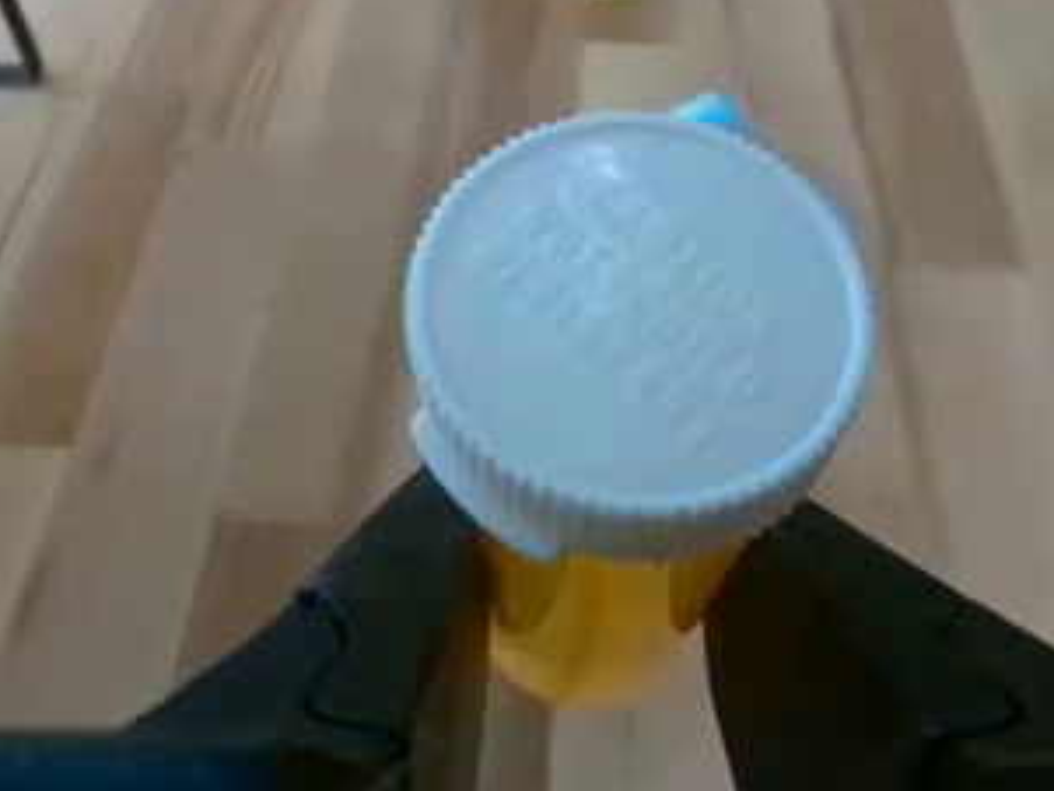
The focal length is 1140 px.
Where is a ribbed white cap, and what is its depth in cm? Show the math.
Pixel: (639, 330)
Edges: (407, 337), (870, 337)
Size in the image = 870 - 407 = 463 px
Physical size: about 2.6 cm
Distance from the camera = focal length * physical size / size in the image = 1140 * 2.6 / 463 = 6.4 cm
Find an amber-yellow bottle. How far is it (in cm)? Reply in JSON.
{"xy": [604, 603], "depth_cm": 8.3}
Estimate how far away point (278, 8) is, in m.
0.427
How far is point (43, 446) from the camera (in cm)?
30.8
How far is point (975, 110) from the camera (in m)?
0.378
